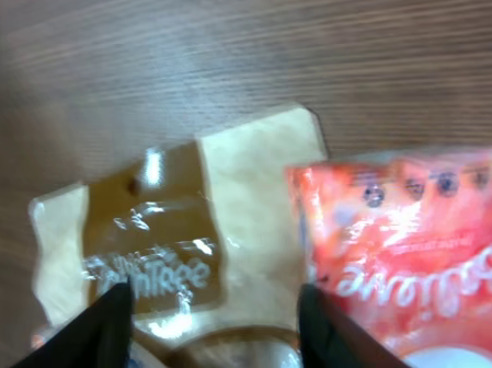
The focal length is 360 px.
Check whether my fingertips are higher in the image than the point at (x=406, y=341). Yep
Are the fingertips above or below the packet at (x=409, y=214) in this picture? Below
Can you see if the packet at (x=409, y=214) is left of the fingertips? Nope
